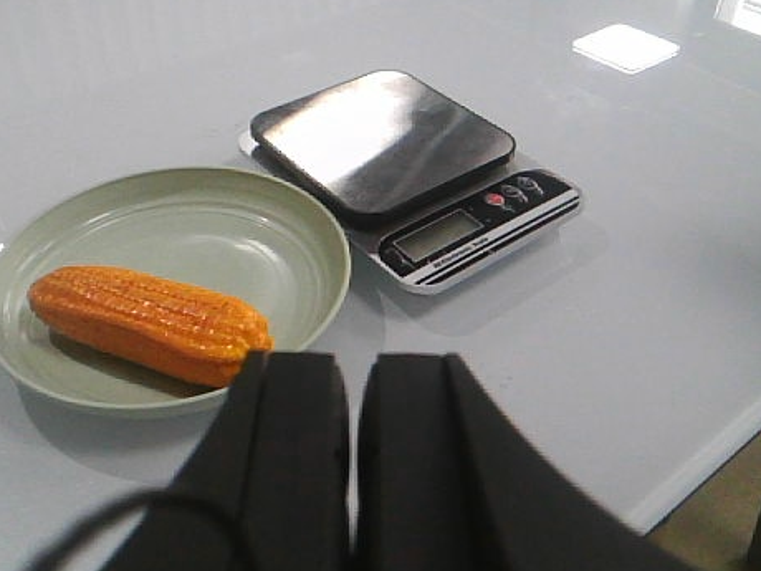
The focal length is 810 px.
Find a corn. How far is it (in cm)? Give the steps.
Position in the image: (191, 331)
Edges: (137, 363), (162, 279)
Size in the image = sqrt((162 - 137)^2 + (363 - 279)^2) = 88 px
Real size ≈ 4.3 cm
Distance = focal length * real size / size in the image = 810 * 4.3 / 88 = 39.6 cm
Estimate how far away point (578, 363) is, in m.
0.428
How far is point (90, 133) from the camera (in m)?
0.614
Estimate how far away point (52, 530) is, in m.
0.353
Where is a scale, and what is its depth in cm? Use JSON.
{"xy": [429, 189], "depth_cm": 49.0}
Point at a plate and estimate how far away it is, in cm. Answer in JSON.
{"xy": [239, 232], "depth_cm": 50.4}
